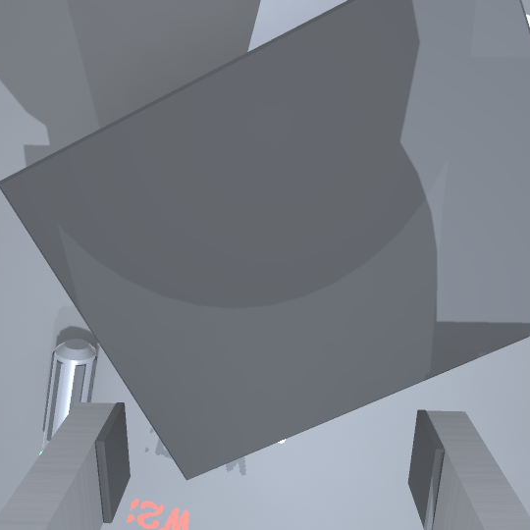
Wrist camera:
Q1. Relative to the gripper's current aim, how far over and up or down is the box at (x=320, y=223)?
A1. Right by 1.1 centimetres, up by 5.9 centimetres

Q2. wrist camera vertical offset from the tool axis to the surface at (x=287, y=6)
A2. Up by 11.6 centimetres

Q3. How far forward is the screwdriver at (x=68, y=382), measured from the fingertips along where the gripper points?
A3. About 5.9 centimetres

Q4. Moving forward 10 centimetres along where it's aimed, does the hand stay short of the surface at (x=54, y=32)?
A4. No

Q5. How do I reposition the tool tip sideways and up or down so it's aimed at the surface at (x=54, y=32)?
A5. Left by 7.5 centimetres, up by 10.7 centimetres

